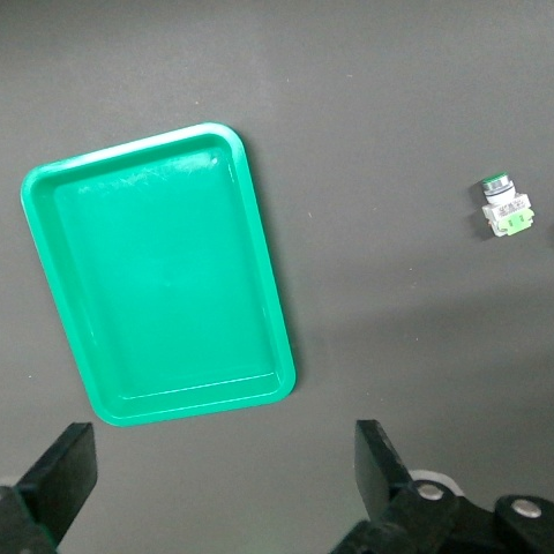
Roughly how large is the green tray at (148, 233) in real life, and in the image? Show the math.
True span ≈ 33.2 cm
Opposite edges: (125, 144), (192, 414)
Span in the image = √((192 − 125)² + (414 − 144)²) = 278 px
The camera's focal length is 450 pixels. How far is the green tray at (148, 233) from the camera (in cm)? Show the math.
Depth = focal length × true span / span in the image = 450 × 33.2 / 278 = 53.7 cm
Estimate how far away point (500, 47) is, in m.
0.45
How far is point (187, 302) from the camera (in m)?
0.55
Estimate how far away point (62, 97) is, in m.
0.51
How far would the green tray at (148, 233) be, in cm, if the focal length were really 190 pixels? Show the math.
Depth = focal length × true span / span in the image = 190 × 33.2 / 278 = 22.7 cm
